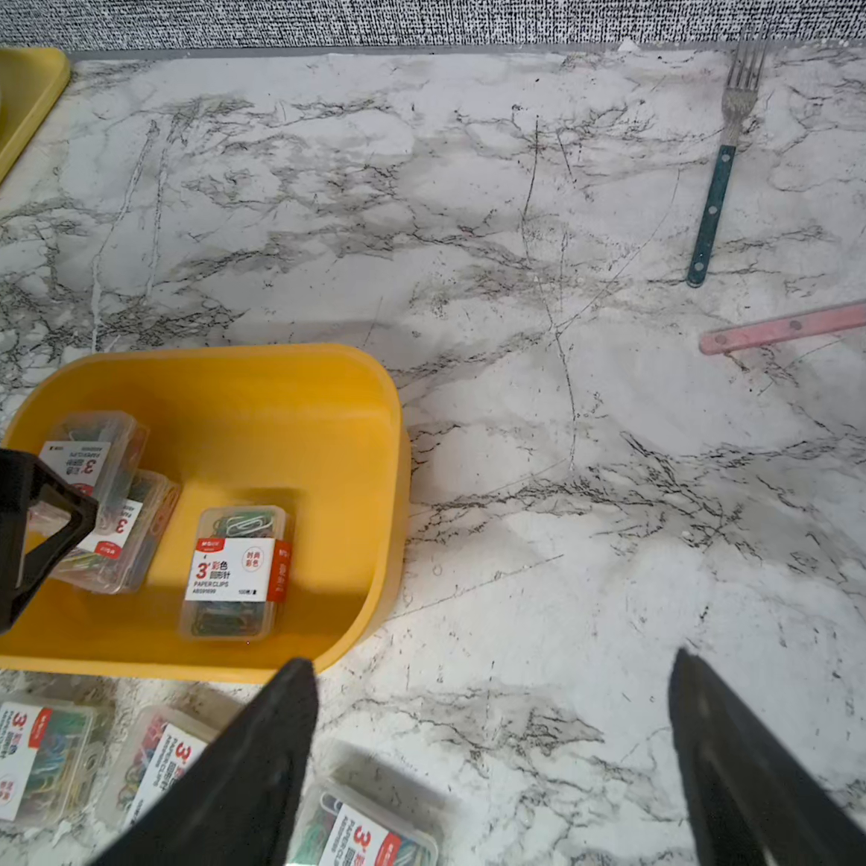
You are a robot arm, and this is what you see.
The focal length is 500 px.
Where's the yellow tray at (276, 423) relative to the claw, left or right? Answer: Left, I think.
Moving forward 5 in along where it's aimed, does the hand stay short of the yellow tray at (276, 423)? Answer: Yes
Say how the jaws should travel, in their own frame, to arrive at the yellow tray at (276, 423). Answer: You'd move 6.1 in left, 3.1 in down and 9.6 in forward.
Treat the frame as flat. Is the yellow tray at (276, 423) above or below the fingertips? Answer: In the frame, the yellow tray at (276, 423) is above the fingertips.
